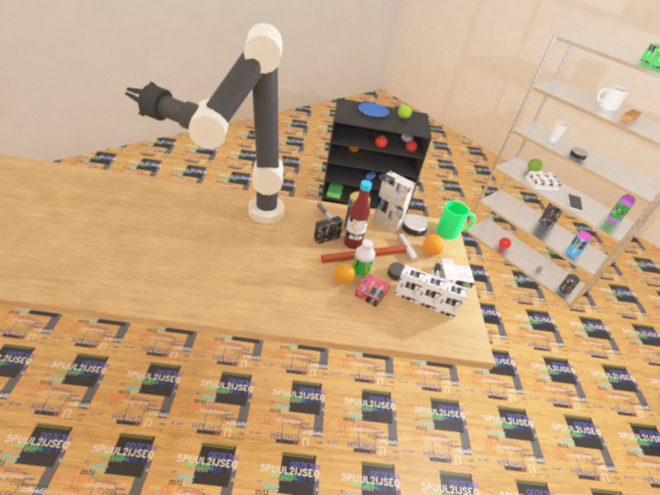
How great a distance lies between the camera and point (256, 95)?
1.124 m

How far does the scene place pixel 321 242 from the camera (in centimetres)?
134.9

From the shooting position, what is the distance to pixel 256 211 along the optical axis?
137.0 cm

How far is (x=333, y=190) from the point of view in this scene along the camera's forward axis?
2.780 m

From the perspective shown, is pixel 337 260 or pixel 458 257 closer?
pixel 337 260

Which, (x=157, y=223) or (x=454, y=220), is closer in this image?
(x=157, y=223)

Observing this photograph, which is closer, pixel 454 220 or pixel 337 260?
pixel 337 260

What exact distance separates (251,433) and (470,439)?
93.6 centimetres

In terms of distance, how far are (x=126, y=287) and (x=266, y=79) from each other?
651 millimetres

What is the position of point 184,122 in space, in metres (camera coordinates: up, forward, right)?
(0.312, 1.068, -0.364)

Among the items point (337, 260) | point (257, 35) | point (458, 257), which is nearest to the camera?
point (257, 35)

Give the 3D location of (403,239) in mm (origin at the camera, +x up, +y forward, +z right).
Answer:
(25, 1382, 239)

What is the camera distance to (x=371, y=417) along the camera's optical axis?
1.858 meters

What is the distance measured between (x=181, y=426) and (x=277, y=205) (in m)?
1.007

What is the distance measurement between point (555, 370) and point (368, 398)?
1008 mm

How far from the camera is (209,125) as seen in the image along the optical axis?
1.036 m

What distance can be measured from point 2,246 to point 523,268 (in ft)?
8.586

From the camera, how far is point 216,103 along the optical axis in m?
1.048

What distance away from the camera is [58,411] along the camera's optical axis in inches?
66.86

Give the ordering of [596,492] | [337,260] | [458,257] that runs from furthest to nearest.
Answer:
[596,492]
[458,257]
[337,260]

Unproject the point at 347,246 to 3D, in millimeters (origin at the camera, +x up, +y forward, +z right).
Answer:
(4, 1353, 56)

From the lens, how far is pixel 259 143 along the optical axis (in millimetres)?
1221

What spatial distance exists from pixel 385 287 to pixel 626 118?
1.691 m
